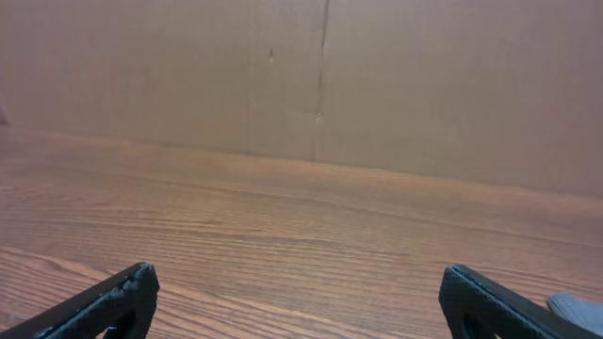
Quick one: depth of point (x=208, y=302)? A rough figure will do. Looks like 0.32 m.
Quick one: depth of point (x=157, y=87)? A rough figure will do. Looks like 0.67 m.
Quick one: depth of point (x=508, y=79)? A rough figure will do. Looks like 0.52 m.
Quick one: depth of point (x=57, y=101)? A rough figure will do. Looks like 0.75 m.
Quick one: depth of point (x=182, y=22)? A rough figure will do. Looks like 0.61 m.
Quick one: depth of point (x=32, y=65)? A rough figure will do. Looks like 0.72 m.
